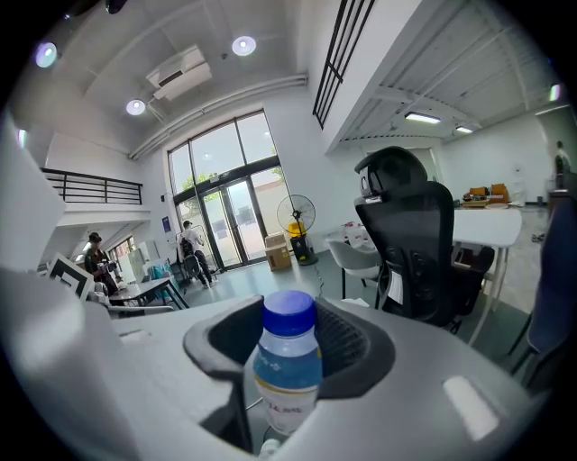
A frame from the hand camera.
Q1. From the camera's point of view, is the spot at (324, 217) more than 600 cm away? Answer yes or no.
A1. No.

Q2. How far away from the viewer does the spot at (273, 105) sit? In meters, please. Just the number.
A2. 3.160

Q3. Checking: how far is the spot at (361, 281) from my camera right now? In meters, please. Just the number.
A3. 1.587

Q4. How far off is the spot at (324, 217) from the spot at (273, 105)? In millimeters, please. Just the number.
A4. 3616

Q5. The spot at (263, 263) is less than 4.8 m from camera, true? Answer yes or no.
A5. Yes.

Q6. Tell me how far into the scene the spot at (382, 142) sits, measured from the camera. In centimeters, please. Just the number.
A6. 324.6

